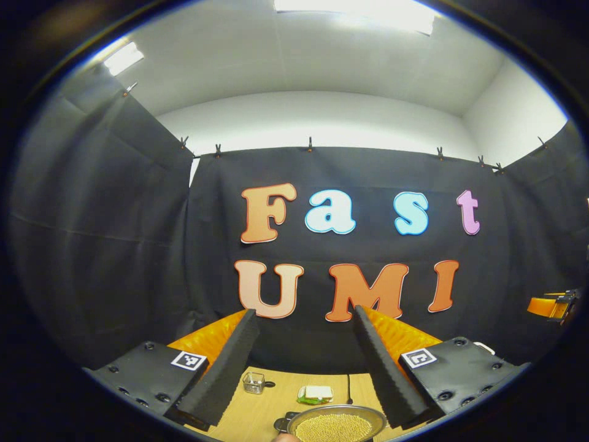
- How far off is the point at (385, 163) from whoever took this picture? Say it as you would aloud.
- Eighty-five centimetres.
- Verify: the point at (157, 299) has smaller depth from the camera than the point at (223, 254).
- Yes.
- how far away is the point at (250, 217) from the camera in this shot
Say it as you would aloud.
- Ninety-three centimetres.
- Depth to the point at (287, 255), please. Say it as you would aloud.
- Eighty-four centimetres.
